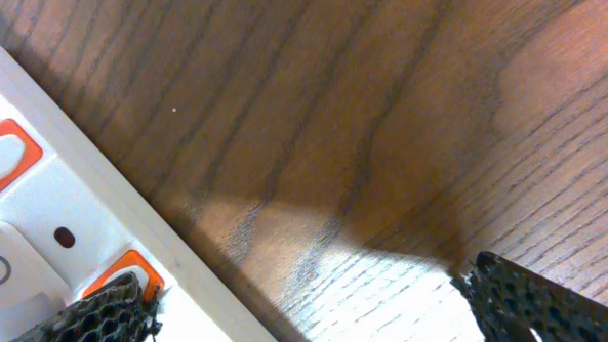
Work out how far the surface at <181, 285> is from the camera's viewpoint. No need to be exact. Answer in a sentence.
In camera coordinates, the surface at <181, 285> has a depth of 0.10 meters.
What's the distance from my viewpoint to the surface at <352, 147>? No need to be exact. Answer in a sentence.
The camera depth at the surface at <352, 147> is 0.10 meters.
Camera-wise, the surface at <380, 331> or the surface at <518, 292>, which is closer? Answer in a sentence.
In this photo, of the surface at <380, 331> and the surface at <518, 292>, the one closer to the camera is the surface at <518, 292>.
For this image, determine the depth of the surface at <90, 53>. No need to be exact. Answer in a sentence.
Looking through the camera, the surface at <90, 53> is about 0.11 meters away.
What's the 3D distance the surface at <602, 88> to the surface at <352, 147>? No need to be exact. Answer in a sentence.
The straight-line distance between the surface at <602, 88> and the surface at <352, 147> is 0.07 meters.
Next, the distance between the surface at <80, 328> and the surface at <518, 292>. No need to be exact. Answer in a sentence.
The 3D distance between the surface at <80, 328> and the surface at <518, 292> comes to 0.10 meters.
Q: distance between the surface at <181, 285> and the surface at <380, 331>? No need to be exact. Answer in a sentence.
The surface at <181, 285> and the surface at <380, 331> sit about 0.07 meters from each other.
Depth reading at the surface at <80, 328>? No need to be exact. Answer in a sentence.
The depth of the surface at <80, 328> is 0.07 meters.
